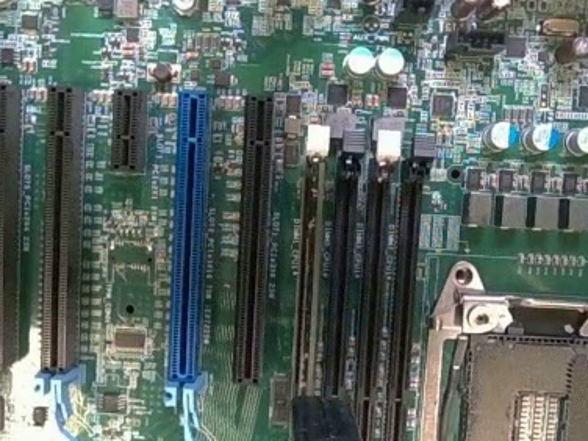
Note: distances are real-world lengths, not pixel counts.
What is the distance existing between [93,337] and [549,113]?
16.3 cm

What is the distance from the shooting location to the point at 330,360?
0.196m

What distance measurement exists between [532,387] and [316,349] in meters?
0.071

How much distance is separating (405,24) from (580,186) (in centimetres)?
7.6

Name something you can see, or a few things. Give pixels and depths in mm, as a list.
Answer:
- open processor socket [544, 393]: 200 mm
- blue connector strip [190, 240]: 190 mm
- ram [311, 272]: 196 mm

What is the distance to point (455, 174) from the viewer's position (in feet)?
0.647

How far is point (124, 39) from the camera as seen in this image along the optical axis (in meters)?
0.195

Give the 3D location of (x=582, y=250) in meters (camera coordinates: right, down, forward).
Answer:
(0.092, 0.010, 0.200)

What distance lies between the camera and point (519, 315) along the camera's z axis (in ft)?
0.652

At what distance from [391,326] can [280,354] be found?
37 millimetres

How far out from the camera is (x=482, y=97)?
19.7 cm

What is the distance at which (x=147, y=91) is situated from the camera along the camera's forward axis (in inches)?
7.65

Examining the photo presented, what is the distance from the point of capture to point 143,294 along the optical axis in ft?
0.648

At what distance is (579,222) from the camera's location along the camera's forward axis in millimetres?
195

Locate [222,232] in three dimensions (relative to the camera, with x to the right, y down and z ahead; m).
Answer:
(-0.023, 0.004, 0.197)
